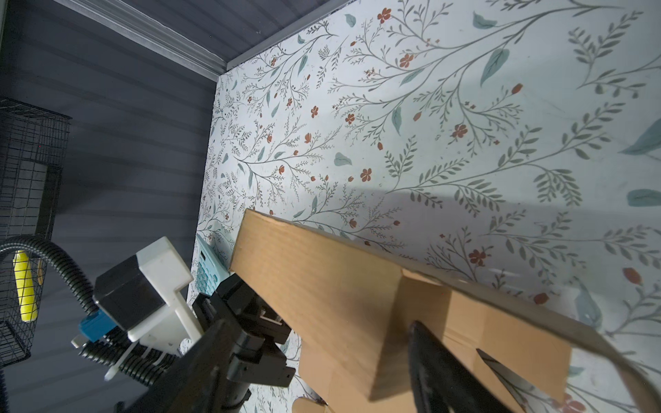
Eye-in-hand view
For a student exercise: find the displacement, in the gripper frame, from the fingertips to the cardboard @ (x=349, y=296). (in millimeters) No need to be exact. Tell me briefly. Looks like 12 millimetres right, 9 millimetres up and 11 millimetres forward.
